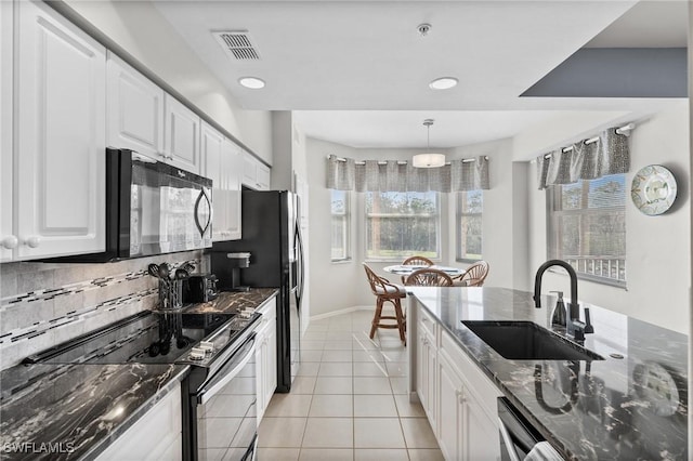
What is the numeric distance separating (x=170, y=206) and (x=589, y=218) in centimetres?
429

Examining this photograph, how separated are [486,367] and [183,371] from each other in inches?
43.4

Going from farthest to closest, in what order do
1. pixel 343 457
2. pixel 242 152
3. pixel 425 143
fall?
1. pixel 425 143
2. pixel 242 152
3. pixel 343 457

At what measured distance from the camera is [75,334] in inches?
60.9

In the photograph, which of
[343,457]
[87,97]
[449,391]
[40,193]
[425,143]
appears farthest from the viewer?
[425,143]

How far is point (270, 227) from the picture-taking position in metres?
3.03

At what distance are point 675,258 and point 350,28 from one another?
3.08m

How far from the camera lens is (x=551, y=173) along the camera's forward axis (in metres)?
4.38

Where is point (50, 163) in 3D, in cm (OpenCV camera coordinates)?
(-89, -20, 107)

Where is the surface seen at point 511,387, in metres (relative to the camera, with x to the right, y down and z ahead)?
(0.51, 0.49, 1.11)

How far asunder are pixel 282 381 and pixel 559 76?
326cm

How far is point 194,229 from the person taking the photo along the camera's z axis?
1.86 meters

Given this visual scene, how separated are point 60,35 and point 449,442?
234 cm

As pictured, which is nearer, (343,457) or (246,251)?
(343,457)

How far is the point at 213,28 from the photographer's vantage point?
179 centimetres

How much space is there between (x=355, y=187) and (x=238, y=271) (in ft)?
10.8

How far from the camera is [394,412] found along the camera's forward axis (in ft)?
8.94

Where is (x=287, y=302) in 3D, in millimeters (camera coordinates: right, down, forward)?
(-503, 613, 3047)

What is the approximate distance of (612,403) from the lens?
1024mm

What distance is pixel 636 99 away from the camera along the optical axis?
269 centimetres

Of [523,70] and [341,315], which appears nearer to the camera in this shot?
[523,70]

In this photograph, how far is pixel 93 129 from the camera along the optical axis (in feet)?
4.11

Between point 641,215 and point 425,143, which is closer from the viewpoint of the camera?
point 641,215
